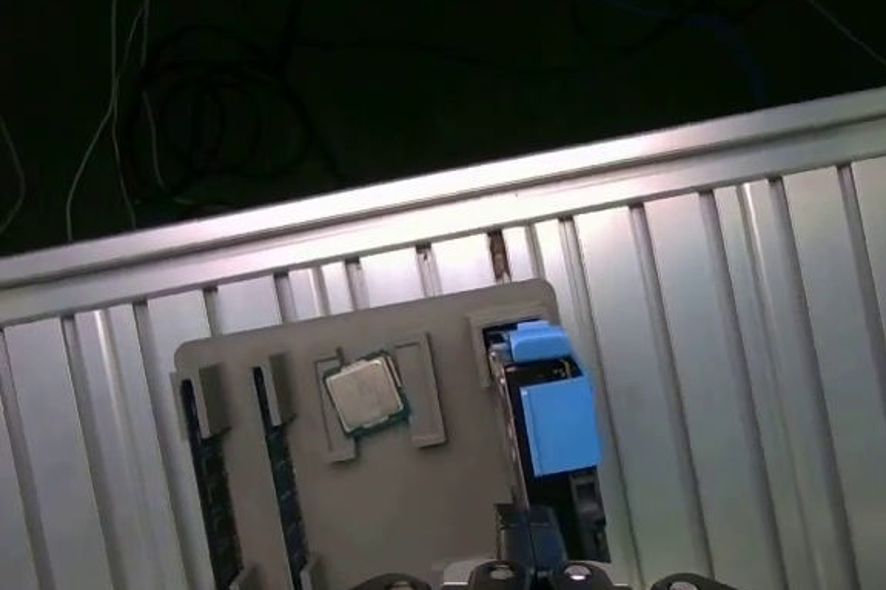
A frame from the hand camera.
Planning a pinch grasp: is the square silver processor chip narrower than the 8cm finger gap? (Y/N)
Y

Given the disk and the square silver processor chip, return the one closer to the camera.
disk

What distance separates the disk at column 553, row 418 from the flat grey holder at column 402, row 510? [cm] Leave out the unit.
18.4

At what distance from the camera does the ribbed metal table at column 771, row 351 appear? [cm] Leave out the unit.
33.9

